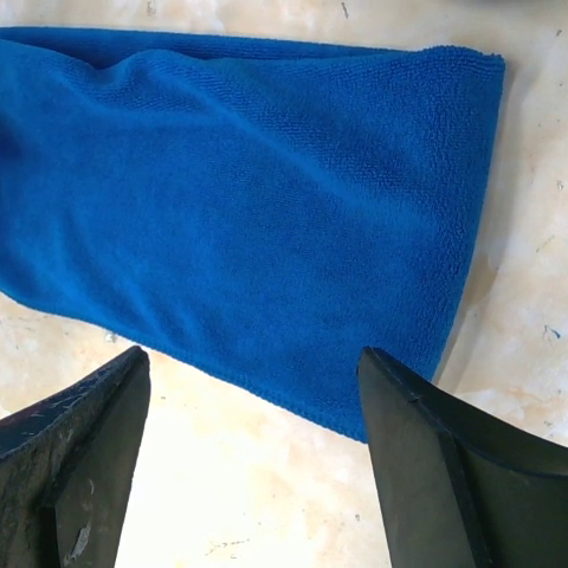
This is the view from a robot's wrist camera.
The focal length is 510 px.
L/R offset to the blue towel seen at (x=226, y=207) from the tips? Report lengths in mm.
16 millimetres left
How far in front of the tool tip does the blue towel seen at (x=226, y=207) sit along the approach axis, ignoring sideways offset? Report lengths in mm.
98 millimetres
